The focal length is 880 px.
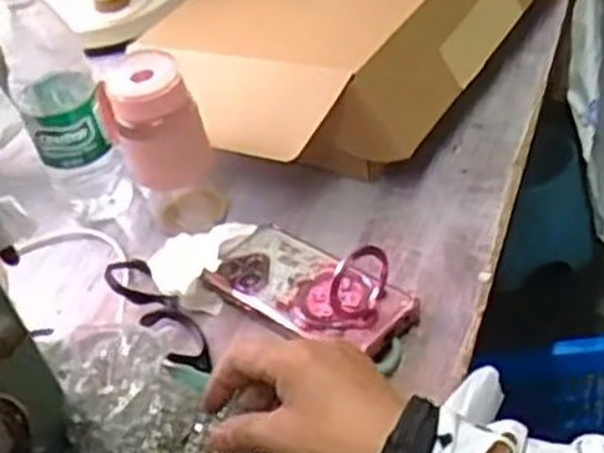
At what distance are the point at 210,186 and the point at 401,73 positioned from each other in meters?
0.194

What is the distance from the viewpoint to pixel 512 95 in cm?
85.3

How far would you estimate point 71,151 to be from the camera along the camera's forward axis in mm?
761

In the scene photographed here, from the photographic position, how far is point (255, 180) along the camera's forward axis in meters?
0.830

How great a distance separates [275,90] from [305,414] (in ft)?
1.190

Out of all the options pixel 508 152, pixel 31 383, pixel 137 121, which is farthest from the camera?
pixel 508 152

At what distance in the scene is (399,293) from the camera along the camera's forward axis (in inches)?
25.78

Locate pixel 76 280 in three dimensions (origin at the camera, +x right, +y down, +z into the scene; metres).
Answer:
(-0.184, 0.045, 0.752)

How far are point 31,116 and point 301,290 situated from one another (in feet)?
0.851

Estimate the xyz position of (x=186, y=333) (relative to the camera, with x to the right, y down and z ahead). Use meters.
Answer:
(-0.087, 0.082, 0.687)

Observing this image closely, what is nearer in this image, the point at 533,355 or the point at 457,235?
the point at 457,235

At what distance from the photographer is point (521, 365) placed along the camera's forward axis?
3.439 ft

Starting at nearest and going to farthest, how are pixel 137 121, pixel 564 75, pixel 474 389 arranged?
1. pixel 474 389
2. pixel 137 121
3. pixel 564 75

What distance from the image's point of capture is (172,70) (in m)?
0.693

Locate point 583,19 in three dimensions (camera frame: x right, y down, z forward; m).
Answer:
(0.317, -0.234, 0.966)

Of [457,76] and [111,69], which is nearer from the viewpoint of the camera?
[111,69]

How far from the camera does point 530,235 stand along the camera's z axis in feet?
5.321

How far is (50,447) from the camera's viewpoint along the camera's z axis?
0.516m

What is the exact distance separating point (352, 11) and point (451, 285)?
591mm

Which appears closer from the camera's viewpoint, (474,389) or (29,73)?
(474,389)

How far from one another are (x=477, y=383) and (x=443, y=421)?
0.574 ft

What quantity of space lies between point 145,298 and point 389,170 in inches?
9.36

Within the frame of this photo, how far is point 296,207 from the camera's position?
0.804m
